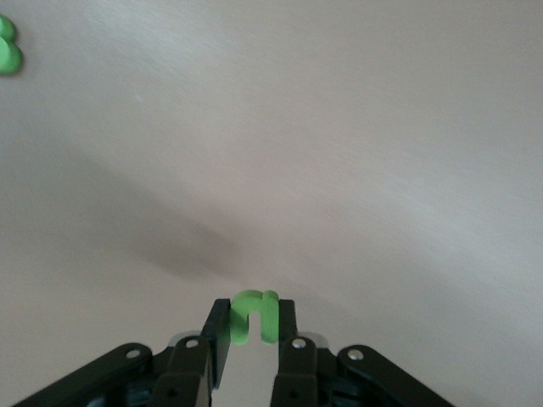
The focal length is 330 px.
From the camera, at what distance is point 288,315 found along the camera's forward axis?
143 mm

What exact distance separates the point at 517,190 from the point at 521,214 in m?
0.02

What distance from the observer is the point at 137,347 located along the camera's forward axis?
0.11 m

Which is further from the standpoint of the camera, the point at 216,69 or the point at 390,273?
the point at 390,273

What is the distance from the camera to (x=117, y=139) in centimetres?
19.2

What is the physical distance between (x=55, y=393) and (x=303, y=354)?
74 millimetres

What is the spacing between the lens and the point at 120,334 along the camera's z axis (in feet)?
0.71

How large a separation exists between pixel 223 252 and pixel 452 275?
0.15 meters

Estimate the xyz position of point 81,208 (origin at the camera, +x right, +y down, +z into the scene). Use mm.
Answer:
(-118, 1, 200)

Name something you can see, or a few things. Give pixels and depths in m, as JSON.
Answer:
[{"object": "green letter", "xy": [269, 317], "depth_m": 0.150}]

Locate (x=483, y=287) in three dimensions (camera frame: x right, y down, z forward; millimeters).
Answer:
(136, 52, 212)

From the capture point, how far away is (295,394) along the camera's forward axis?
0.280ft

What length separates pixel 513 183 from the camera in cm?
20.0

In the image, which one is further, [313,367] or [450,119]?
[450,119]

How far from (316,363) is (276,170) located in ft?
0.38

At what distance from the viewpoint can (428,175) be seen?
198mm

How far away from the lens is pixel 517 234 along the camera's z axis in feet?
0.68
